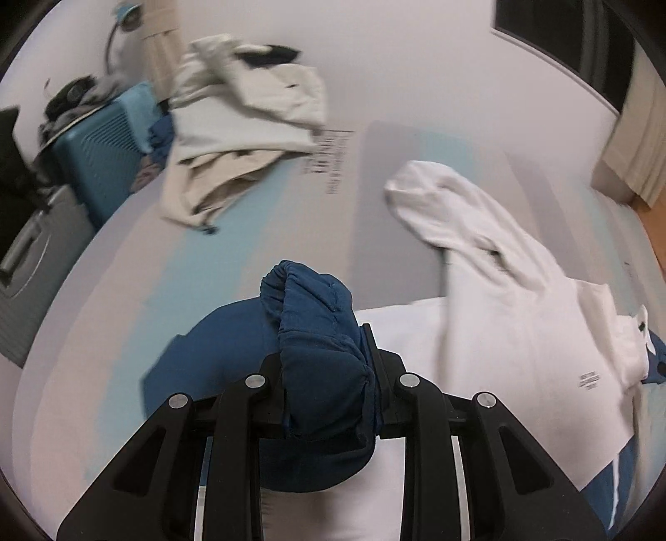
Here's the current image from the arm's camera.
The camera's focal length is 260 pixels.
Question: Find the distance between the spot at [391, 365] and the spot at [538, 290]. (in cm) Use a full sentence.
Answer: From the spot at [391, 365] to the spot at [538, 290] it is 39.9 cm.

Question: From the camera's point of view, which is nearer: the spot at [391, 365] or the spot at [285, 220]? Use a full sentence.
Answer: In the comparison between the spot at [391, 365] and the spot at [285, 220], the closer to the camera is the spot at [391, 365].

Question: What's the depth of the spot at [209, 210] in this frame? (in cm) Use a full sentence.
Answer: The estimated depth of the spot at [209, 210] from the camera is 41.4 cm.

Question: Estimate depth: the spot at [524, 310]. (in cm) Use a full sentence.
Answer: From the viewpoint of this photo, the spot at [524, 310] is 30.5 cm away.

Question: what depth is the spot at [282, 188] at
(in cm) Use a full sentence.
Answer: The distance from the camera to the spot at [282, 188] is 48.1 cm.

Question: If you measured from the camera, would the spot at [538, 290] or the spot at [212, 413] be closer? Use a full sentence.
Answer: Comparing how far the spot at [538, 290] and the spot at [212, 413] are from the camera, the nearer is the spot at [212, 413].

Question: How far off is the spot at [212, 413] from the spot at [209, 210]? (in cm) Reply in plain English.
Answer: Straight-line distance, the spot at [209, 210] to the spot at [212, 413]: 42.1 cm.

